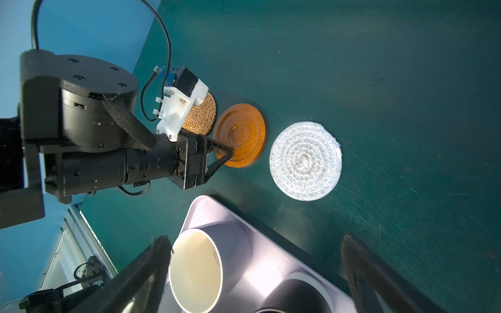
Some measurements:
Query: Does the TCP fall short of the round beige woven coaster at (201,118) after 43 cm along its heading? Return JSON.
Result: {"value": false}
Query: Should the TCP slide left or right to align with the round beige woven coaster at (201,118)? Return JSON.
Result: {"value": "left"}
